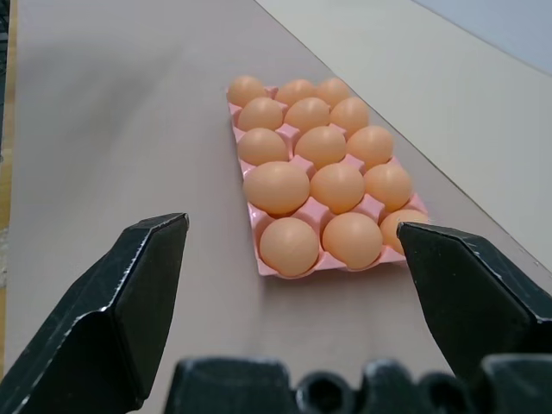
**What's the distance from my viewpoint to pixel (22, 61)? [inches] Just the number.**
16.4

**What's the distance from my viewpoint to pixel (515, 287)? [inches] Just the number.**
2.4

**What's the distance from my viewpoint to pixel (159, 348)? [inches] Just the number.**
2.9

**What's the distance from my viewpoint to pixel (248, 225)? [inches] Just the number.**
10.8

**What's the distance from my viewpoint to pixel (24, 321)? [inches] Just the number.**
8.0

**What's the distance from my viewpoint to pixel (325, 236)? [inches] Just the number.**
9.2

